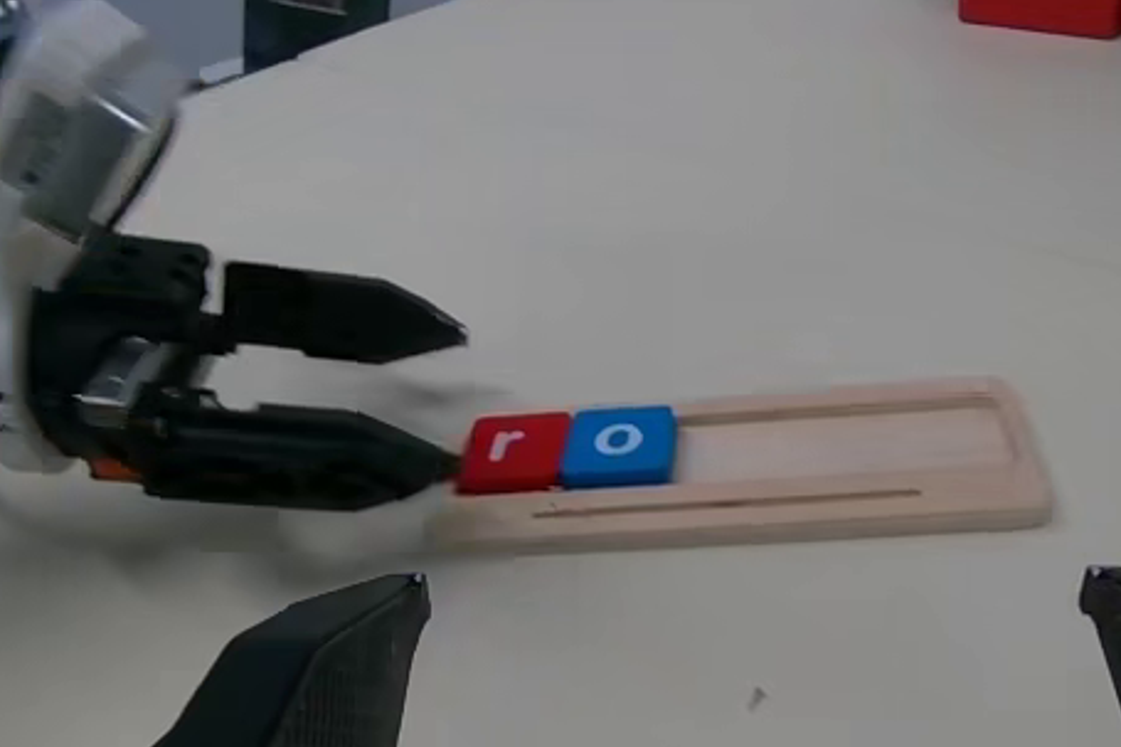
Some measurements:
Let's figure out how wide the blue block located at (619, 444) is.
0.03 m

Looking at this photo, what's the depth of the blue block located at (619, 444)?
1: 0.13 m
2: 0.27 m
3: 0.59 m
4: 0.06 m
2

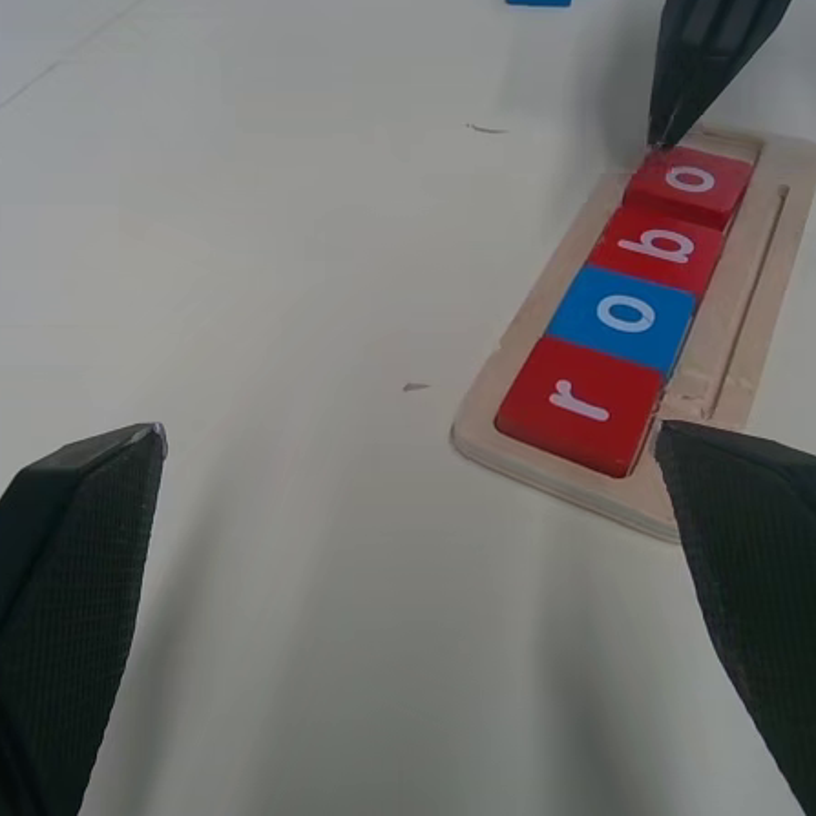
Looking at this photo, what's the depth of the blue block located at (617, 314)?
1: 0.02 m
2: 0.04 m
3: 0.19 m
4: 0.09 m
3

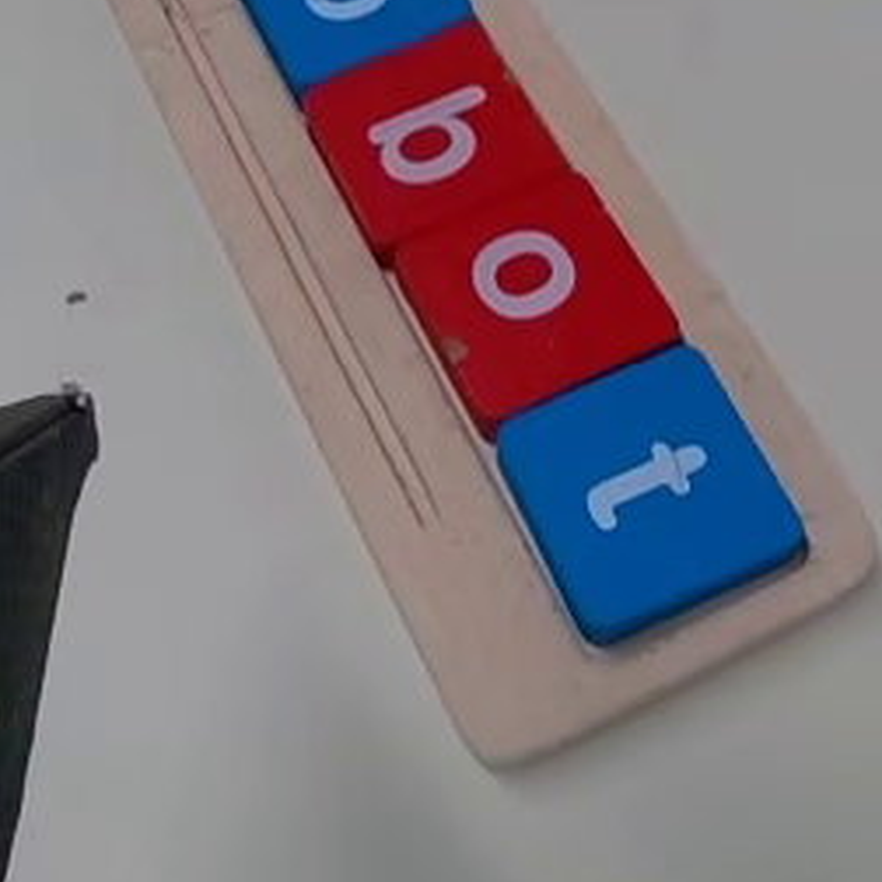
Looking at this photo, what's the depth of the blue block located at (656, 502)?
1: 0.77 m
2: 0.18 m
3: 0.37 m
2

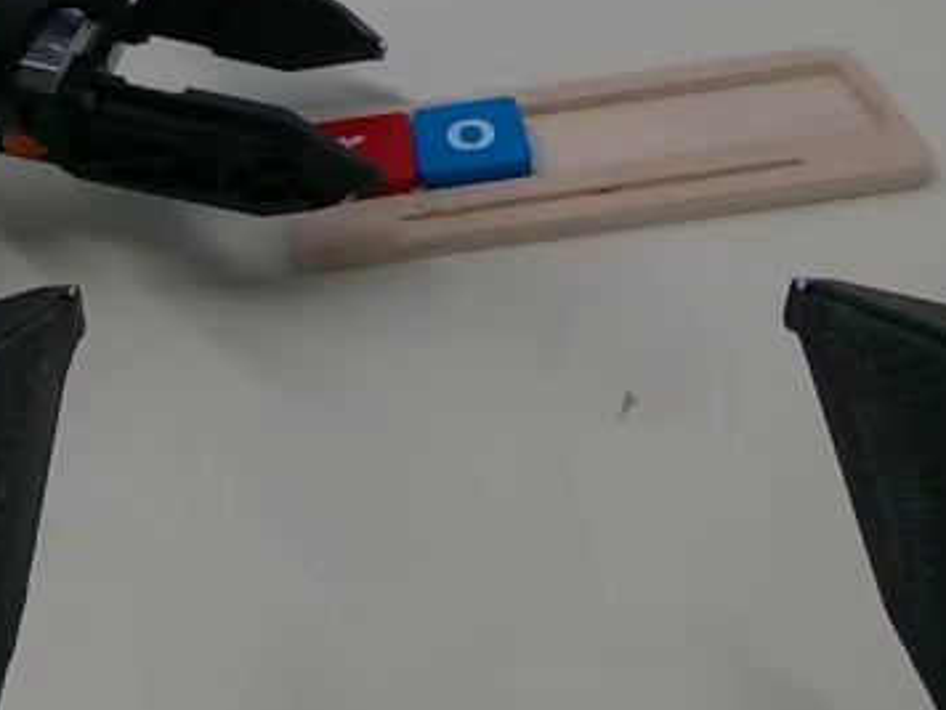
Looking at this photo, what's the depth of the blue block?
1: 0.06 m
2: 0.29 m
3: 0.13 m
2

